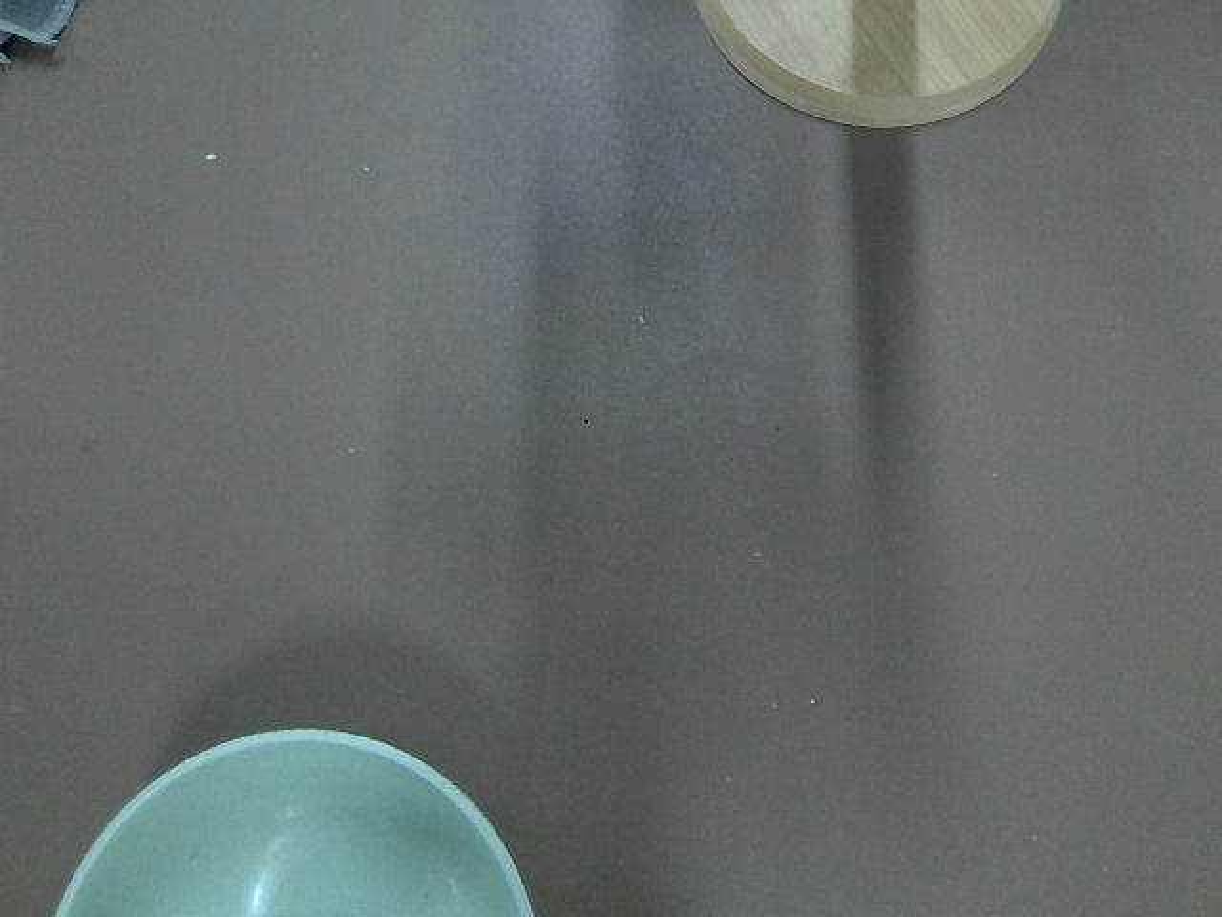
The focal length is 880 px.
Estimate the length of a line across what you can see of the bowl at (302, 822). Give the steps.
True size: about 10.5 cm
Edge pixels: (111, 823), (487, 823)
Size in pixels = 487 - 111 = 376 px
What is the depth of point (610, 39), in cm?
35.6
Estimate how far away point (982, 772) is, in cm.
29.6
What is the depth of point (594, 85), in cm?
35.1
